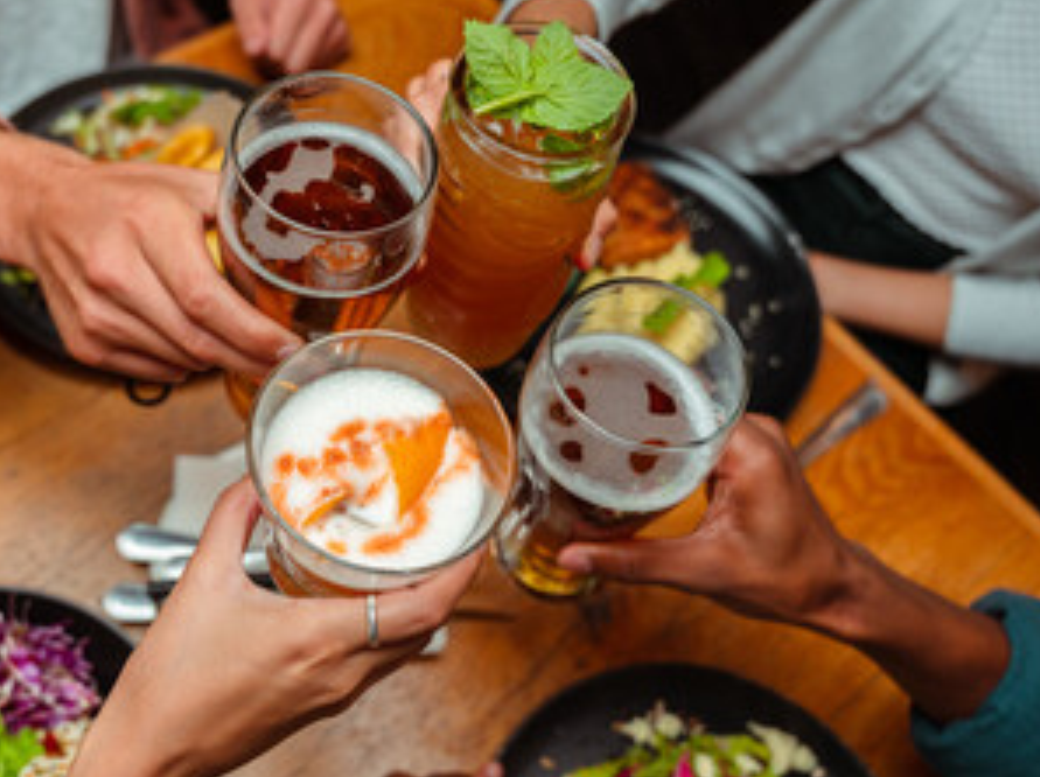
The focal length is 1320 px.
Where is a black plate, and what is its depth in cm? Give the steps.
Position in the image: (747, 288)
Endpoints: (625, 155), (817, 358)
Size in the image = sqrt((817 - 625)^2 + (358 - 155)^2) = 279 px
Actual size ≈ 14.6 cm
Distance from the camera = focal length * actual size / size in the image = 1320 * 14.6 / 279 = 69.1 cm
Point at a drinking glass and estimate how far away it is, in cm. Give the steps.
Position in the image: (509, 218)
Endpoints: (456, 355), (579, 36)
Size in the image = sqrt((579 - 456)^2 + (355 - 36)^2) = 342 px
Actual size ≈ 12.6 cm
Distance from the camera = focal length * actual size / size in the image = 1320 * 12.6 / 342 = 48.6 cm
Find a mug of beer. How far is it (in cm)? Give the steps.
Position in the image: (323, 204)
Endpoints: (243, 414), (355, 78)
Size in the image = sqrt((355 - 243)^2 + (414 - 78)^2) = 354 px
Actual size ≈ 13.0 cm
Distance from the camera = focal length * actual size / size in the image = 1320 * 13.0 / 354 = 48.5 cm
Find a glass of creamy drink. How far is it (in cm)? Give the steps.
Position in the image: (376, 463)
Endpoints: (274, 579), (463, 365)
Size in the image = sqrt((463 - 274)^2 + (579 - 365)^2) = 286 px
Actual size ≈ 9.6 cm
Distance from the camera = focal length * actual size / size in the image = 1320 * 9.6 / 286 = 44.3 cm
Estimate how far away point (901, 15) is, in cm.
79.3
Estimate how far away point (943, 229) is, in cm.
84.1
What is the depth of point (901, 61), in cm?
79.0
